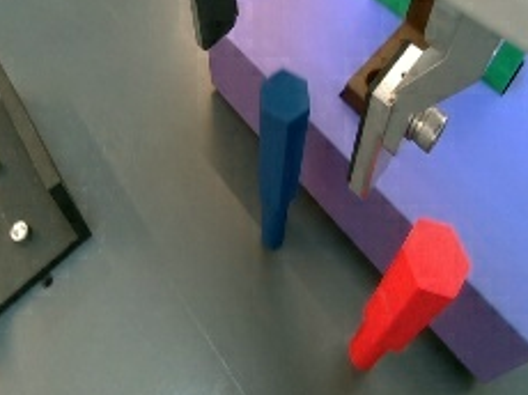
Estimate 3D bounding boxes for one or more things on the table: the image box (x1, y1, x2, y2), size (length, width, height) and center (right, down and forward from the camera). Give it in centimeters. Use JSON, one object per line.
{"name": "red hexagonal peg", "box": [349, 218, 471, 370], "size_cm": [2.1, 2.0, 9.9], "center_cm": [5.6, 3.7, 16.3]}

